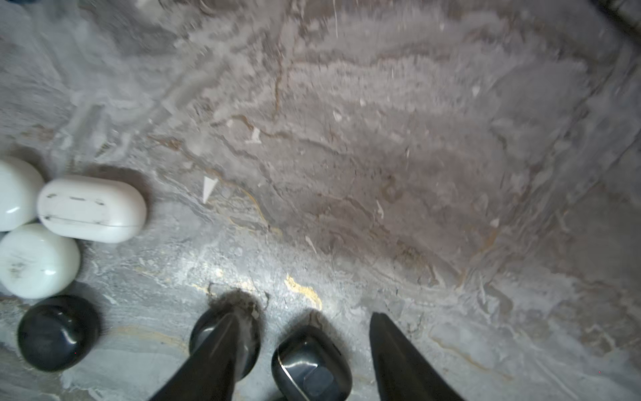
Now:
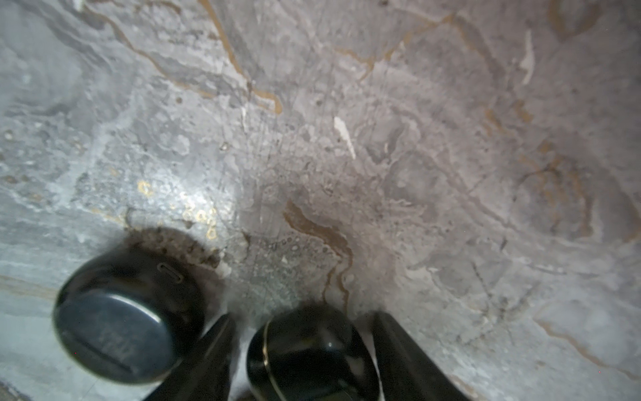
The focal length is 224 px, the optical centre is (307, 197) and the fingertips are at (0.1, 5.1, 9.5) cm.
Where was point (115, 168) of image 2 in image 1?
[207, 264]
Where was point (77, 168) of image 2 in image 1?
[190, 265]
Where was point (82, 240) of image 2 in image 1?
[184, 302]
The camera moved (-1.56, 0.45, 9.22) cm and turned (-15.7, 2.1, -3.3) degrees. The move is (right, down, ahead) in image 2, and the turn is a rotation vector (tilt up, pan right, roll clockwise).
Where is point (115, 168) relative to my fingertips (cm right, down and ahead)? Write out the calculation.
Match in image 1: (207, 264)
Lens distortion: small
With the camera's turn undone = (207, 264) rotated by (15.7, -2.1, 3.3) degrees = (199, 195)
Parallax in x = 199 - 115 = 84 px
Pixels from centre = 199 - 307 = -108 px
Depth = (focal length · move right - pixels from centre · move ahead) / parallax = (224 · (-1.56) - (-108) · 9.22) / 84 = (-349.44 - (-995.76)) / 84 = 646.32 / 84 = 7.7 cm
Right of the camera = (x - centre x) · depth / focal length = (115 - 307) · 7.7 / 224 = -6.6 cm
Down from the camera = (y - centre y) · depth / focal length = (168 - 197) · 7.7 / 224 = -1.0 cm
From the fingertips = (right, down, depth) - fingertips = (-6.6, -1.0, 7.7) - (0.1, 5.1, 9.5) = (-6.7, -6.1, -1.8) cm
Between the fingers? no
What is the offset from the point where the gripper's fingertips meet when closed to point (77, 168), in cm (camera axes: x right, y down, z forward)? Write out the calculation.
Match in image 1: (190, 265)
Lens distortion: small
With the camera's turn undone = (190, 265) rotated by (15.7, -2.1, 3.3) degrees = (182, 196)
Parallax in x = 182 - 77 = 105 px
Pixels from centre = 182 - 307 = -125 px
Depth = (focal length · move right - pixels from centre · move ahead) / parallax = (224 · (-1.56) - (-125) · 9.22) / 105 = (-349.44 - (-1152.5)) / 105 = 803.06 / 105 = 7.6 cm
Right of the camera = (x - centre x) · depth / focal length = (77 - 307) · 7.6 / 224 = -7.8 cm
Down from the camera = (y - centre y) · depth / focal length = (168 - 197) · 7.6 / 224 = -1.0 cm
From the fingertips = (right, down, depth) - fingertips = (-7.8, -1.0, 7.6) - (0.1, 5.1, 9.5) = (-7.9, -6.1, -1.9) cm
Between the fingers? no
